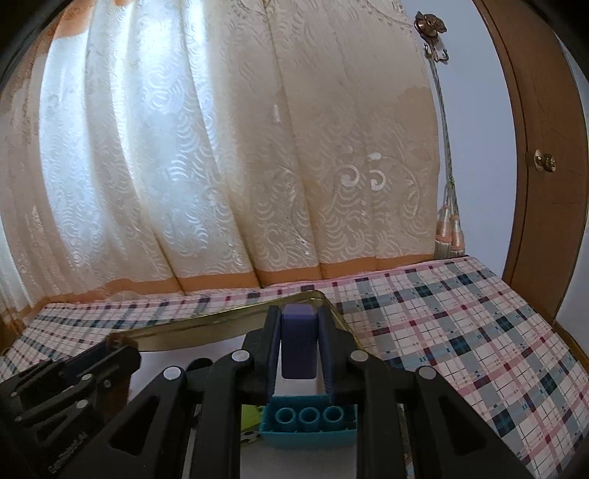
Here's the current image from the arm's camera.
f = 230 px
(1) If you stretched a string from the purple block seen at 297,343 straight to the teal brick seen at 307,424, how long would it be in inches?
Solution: 2.5 in
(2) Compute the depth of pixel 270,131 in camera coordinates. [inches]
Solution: 10.0 in
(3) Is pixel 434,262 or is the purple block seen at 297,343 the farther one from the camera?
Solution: Pixel 434,262
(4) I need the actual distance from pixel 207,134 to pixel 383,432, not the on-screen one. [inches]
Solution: 13.0 in
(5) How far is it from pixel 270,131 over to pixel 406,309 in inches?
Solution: 11.2 in
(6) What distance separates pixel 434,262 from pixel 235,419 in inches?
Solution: 15.3 in
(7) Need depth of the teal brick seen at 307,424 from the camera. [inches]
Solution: 4.5 in
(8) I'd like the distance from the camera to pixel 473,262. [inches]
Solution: 12.6 in
